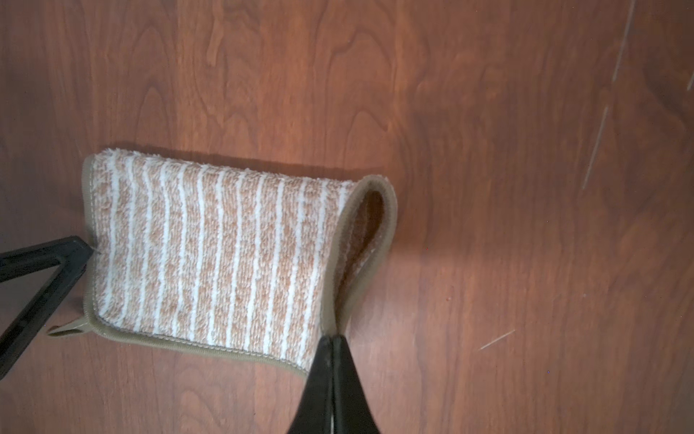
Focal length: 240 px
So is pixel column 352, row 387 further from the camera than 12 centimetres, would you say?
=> nope
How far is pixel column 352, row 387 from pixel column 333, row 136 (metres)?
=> 0.133 metres
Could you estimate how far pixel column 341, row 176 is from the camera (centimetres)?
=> 16.2 centimetres
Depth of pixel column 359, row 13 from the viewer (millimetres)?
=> 154 millimetres
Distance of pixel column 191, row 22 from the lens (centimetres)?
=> 16.7 centimetres
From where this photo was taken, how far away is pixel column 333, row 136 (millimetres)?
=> 161 millimetres
